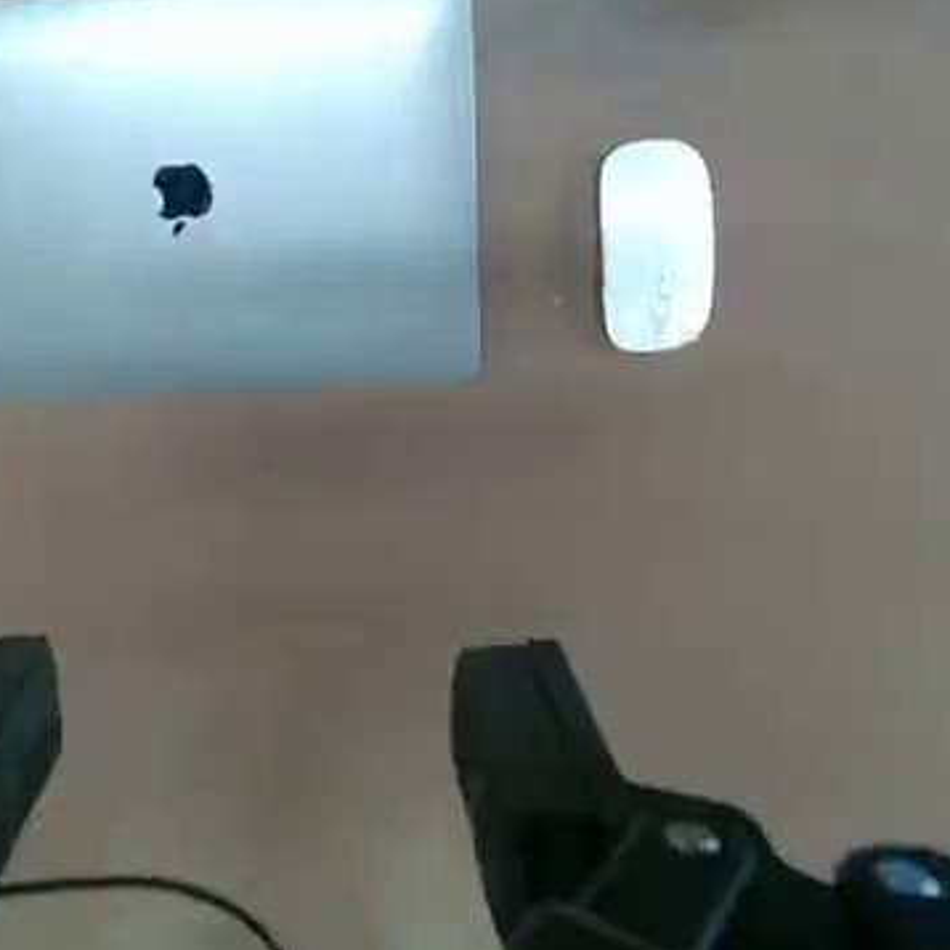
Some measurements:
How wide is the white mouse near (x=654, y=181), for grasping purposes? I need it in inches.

2.4 inches.

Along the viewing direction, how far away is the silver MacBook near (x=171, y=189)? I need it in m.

0.538 meters.

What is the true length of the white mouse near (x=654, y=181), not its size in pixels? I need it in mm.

112 millimeters.

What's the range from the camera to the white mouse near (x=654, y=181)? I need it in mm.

530 millimeters.

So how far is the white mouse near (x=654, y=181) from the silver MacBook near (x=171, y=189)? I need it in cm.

25.1 centimeters.

